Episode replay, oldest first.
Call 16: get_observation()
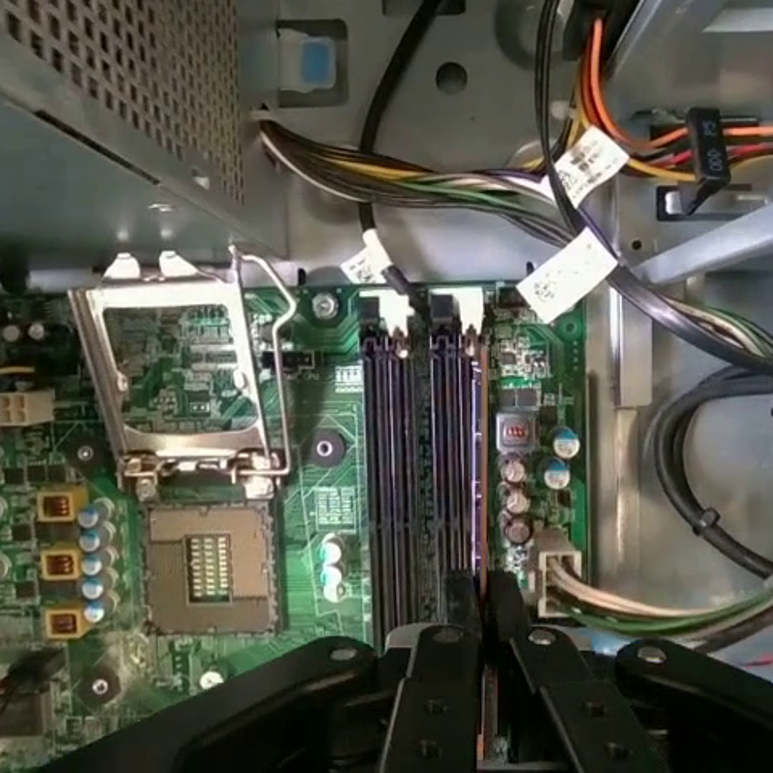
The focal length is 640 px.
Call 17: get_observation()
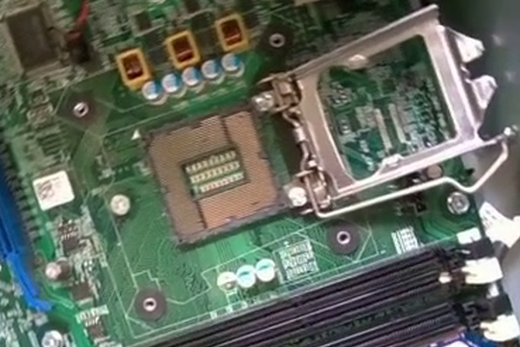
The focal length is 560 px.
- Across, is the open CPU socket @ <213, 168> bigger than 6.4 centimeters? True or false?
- false
